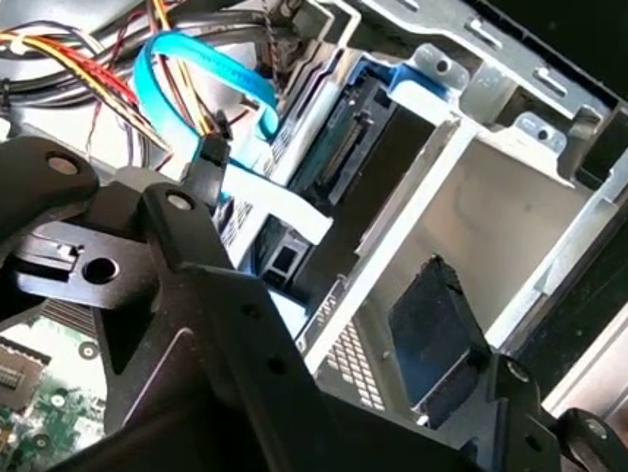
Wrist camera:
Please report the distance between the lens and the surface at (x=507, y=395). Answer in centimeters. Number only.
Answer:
11.2
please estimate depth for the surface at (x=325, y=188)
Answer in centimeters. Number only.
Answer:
17.0
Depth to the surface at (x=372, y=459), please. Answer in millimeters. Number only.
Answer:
81
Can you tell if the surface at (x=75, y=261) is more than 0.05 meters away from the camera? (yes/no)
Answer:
Yes
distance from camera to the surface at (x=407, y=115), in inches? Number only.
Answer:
6.5
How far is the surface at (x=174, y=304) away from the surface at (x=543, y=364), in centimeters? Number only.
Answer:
12.6
